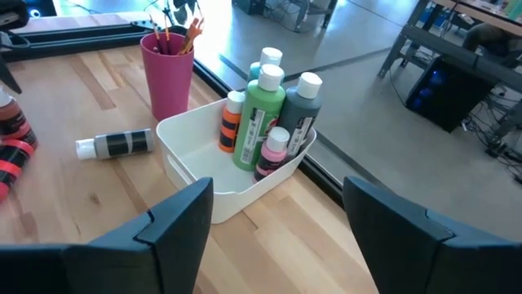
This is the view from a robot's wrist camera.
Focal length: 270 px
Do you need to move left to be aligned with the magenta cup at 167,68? yes
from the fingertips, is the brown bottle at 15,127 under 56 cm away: yes
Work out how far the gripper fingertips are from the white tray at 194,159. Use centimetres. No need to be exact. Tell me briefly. roughly 32 cm
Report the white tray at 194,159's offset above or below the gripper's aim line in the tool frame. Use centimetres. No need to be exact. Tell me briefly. Move the gripper 11 cm down.
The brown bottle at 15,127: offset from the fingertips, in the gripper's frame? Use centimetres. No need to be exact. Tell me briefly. Move 32 cm left, 4 cm down and 22 cm forward.
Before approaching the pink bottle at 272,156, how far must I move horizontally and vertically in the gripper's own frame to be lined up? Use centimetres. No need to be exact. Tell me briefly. The gripper should go 1 cm right and 8 cm down.
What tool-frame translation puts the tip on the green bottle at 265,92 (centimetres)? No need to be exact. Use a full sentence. The fingertips need to go 0 cm left, 0 cm up and 23 cm forward.
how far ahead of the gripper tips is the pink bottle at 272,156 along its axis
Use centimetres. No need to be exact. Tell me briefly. It's 22 cm.
